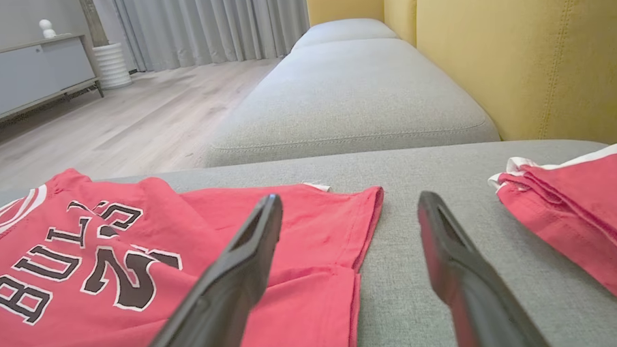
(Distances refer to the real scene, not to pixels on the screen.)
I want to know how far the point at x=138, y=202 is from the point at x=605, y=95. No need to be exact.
Just about 63 cm.
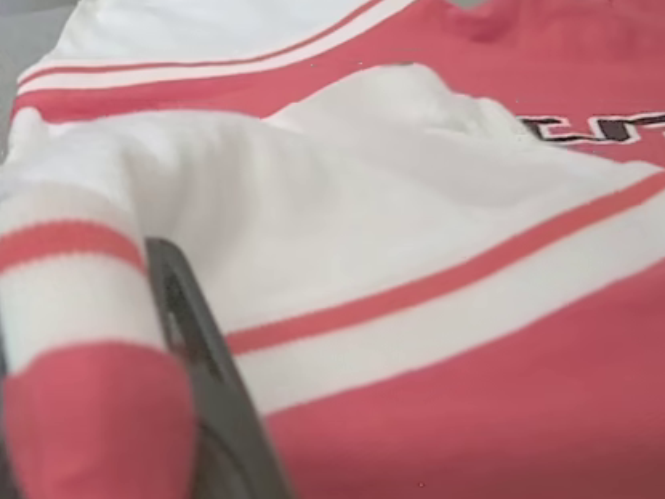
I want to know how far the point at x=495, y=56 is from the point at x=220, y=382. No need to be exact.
Just about 23 cm.
